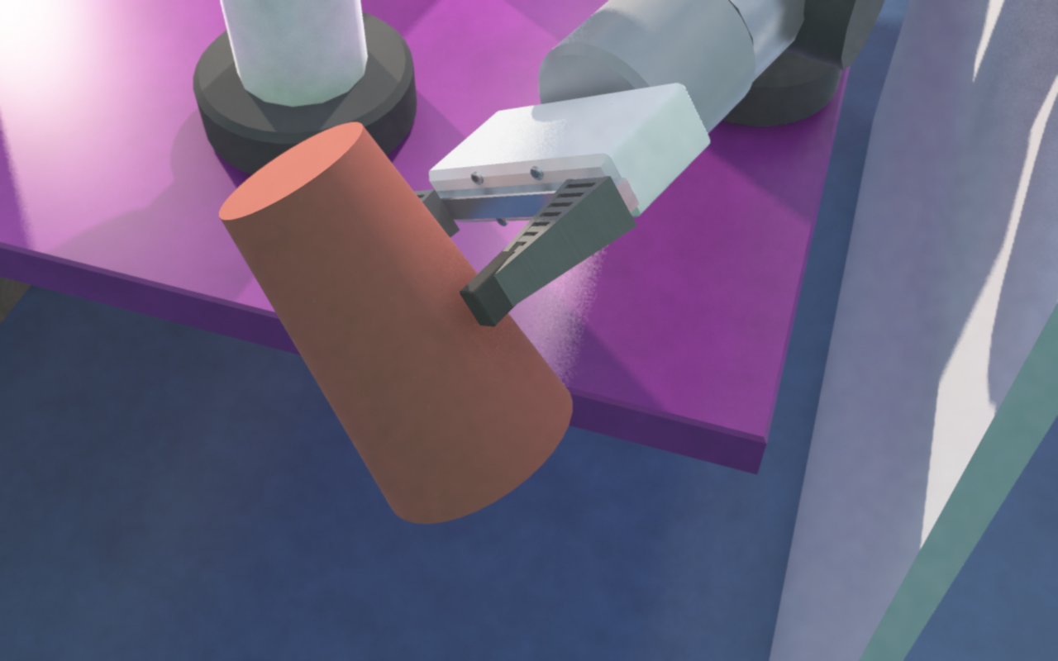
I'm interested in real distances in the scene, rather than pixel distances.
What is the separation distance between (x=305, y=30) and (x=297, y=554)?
2.686 feet

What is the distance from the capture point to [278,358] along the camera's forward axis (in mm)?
1442

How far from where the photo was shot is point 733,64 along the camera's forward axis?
42.0cm

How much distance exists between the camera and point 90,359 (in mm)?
1439

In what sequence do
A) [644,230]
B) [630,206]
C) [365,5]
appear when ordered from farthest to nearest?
[365,5] → [644,230] → [630,206]

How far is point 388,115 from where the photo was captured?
23.94 inches

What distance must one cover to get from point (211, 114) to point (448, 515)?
0.325 m

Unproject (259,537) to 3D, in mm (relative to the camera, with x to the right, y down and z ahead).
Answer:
(-300, 231, 1283)

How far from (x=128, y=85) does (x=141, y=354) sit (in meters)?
0.836

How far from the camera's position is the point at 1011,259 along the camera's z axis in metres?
0.480

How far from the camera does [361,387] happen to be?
0.348 m

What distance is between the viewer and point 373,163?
1.107ft

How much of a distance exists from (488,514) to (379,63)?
2.508 feet

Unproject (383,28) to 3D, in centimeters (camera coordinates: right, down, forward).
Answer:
(-8.1, -16.9, 64.5)

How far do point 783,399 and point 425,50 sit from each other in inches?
33.30

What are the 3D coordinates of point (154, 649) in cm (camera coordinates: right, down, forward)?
(-39.0, 33.2, 120.0)

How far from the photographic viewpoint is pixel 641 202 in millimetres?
367

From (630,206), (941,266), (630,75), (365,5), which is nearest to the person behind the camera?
(630,206)

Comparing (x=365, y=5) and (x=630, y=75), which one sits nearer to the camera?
(x=630, y=75)

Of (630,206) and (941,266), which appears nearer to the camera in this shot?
(630,206)

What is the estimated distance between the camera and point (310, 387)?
141.3 centimetres

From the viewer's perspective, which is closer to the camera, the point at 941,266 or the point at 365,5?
the point at 941,266

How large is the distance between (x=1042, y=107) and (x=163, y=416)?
3.703ft
